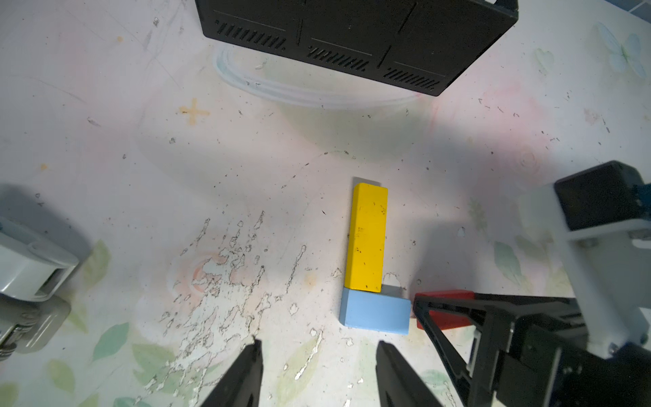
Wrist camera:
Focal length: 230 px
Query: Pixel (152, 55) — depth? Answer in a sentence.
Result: The z-distance from the camera to pixel (152, 55) is 19.8 centimeters.
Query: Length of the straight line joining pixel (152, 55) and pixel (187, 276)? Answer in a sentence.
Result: Going straight from pixel (152, 55) to pixel (187, 276) covers 18.0 centimeters.
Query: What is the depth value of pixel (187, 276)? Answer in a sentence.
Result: Looking through the camera, pixel (187, 276) is about 18.0 centimeters away.
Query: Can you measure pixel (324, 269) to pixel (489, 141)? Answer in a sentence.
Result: Measured in 3D, the distance from pixel (324, 269) to pixel (489, 141) is 24.5 centimeters.
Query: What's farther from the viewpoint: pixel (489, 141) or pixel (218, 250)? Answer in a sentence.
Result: Between pixel (489, 141) and pixel (218, 250), the one lying at greater depth is pixel (489, 141).
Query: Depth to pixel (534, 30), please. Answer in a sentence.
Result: The camera's distance to pixel (534, 30) comes out to 32.1 centimeters.
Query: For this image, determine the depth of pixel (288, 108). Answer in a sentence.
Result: The estimated depth of pixel (288, 108) from the camera is 21.9 centimeters.
